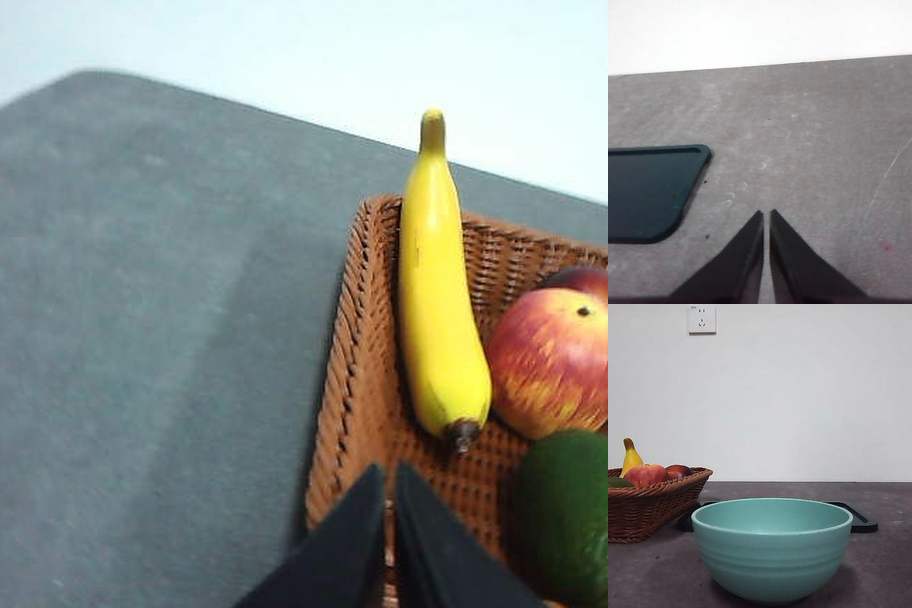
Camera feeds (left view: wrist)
Question: After going 60 mm forward, am I still short of the wicker basket near (352, 343)?
Answer: yes

Question: The red apple near (562, 359) — depth? Roughly is fine.
Answer: 293 mm

Question: how far to strafe and how far to raise or lower to aim at the dark green avocado near (594, 520)
Roughly is fine.
Answer: right: 70 mm and down: 70 mm

Question: The red apple near (562, 359) on the left side of the tool?
Answer: no

Question: pointing line of jaws within 50 mm of the wicker basket near (352, 343)
Answer: yes

Question: How far does the hand need to go straight ahead to be even with the dark green avocado near (594, 520)? Roughly is fine.
Answer: 81 mm

Question: How far across, left or right, is the yellow banana near (439, 301) from the jaws? Roughly is fine.
Answer: right: 24 mm

